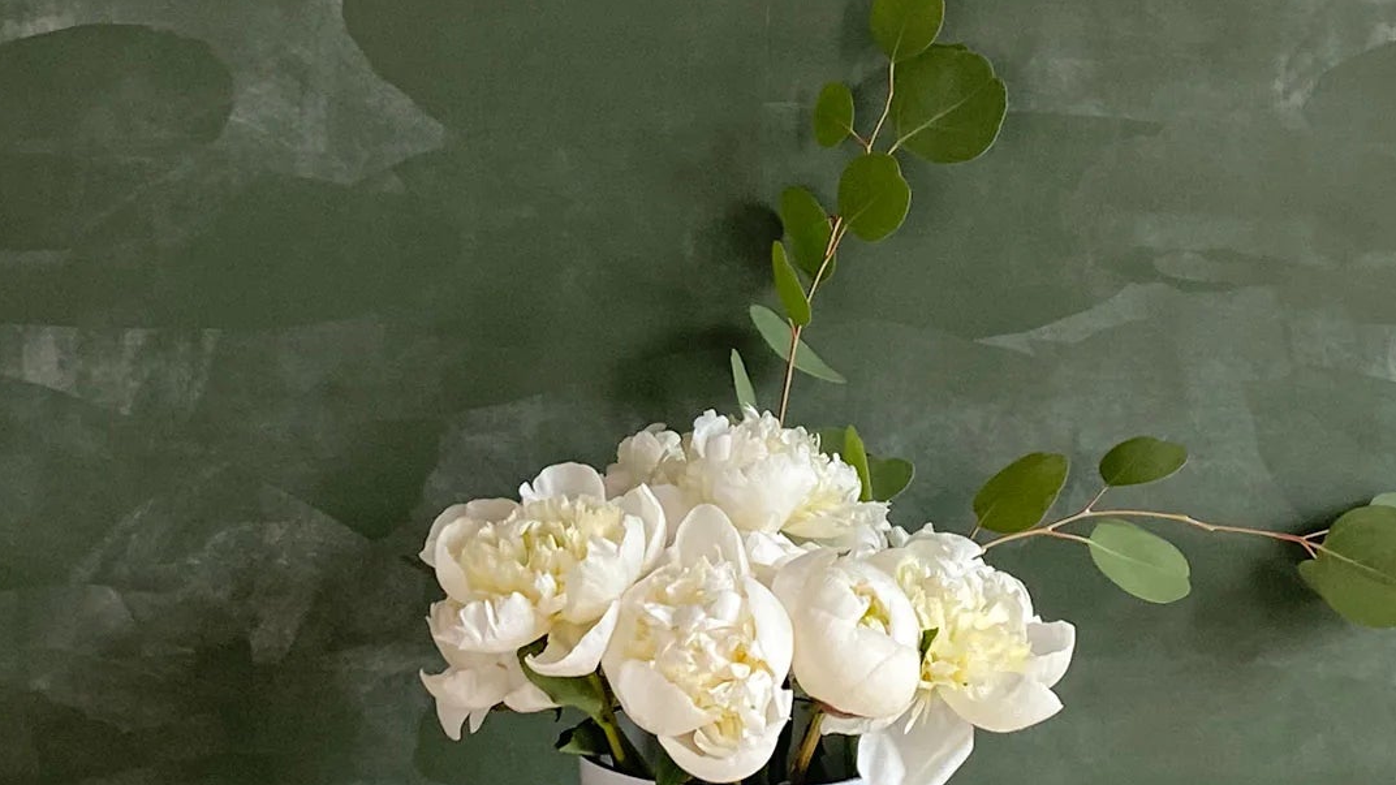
length estimate for the white peony seen at [706, 654]: 11cm.
the white peony seen at [706, 654] grasp width: 7cm.
depth to the white peony seen at [706, 654]: 123cm.
